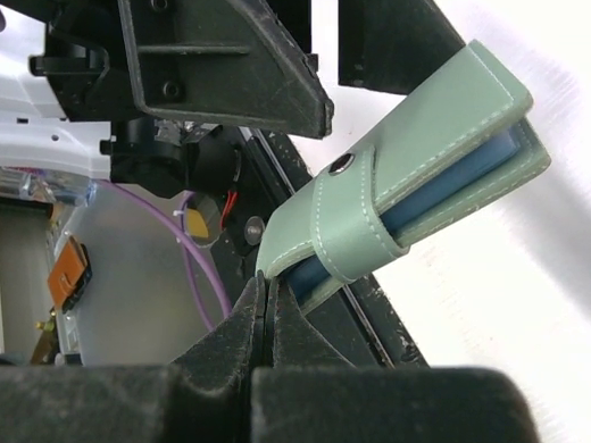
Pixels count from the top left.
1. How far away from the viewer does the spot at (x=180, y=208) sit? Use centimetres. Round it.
56 centimetres, roughly.
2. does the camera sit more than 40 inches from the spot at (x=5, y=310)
yep
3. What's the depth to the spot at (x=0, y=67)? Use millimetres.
Somewhere near 266 millimetres.
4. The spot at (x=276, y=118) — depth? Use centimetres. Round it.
It's about 14 centimetres away.
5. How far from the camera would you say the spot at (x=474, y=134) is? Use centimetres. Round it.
That's 10 centimetres.
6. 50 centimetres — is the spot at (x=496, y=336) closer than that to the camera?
yep
